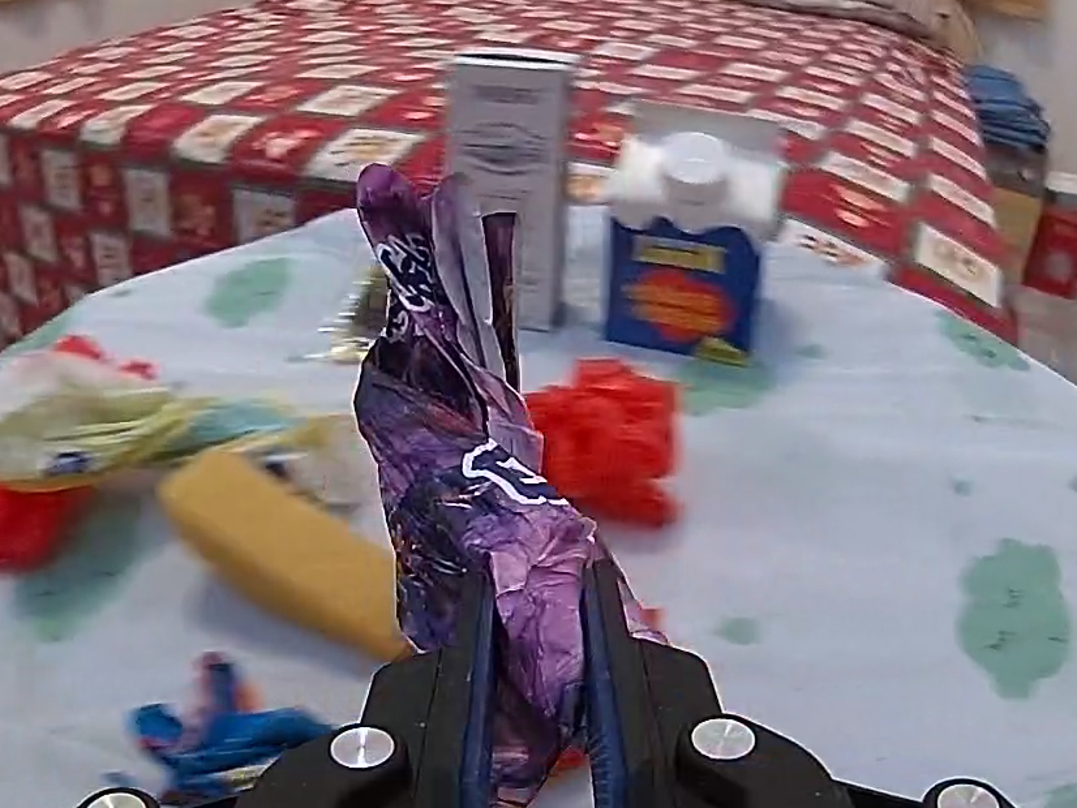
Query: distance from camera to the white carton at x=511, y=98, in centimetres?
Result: around 33.4 cm
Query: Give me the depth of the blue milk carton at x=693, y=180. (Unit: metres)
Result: around 0.324 m
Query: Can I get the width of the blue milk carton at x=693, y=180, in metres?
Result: around 0.069 m
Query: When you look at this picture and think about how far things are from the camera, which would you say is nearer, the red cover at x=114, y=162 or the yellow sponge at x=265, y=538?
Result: the yellow sponge
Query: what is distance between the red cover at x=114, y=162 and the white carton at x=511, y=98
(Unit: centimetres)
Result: around 65.7 cm
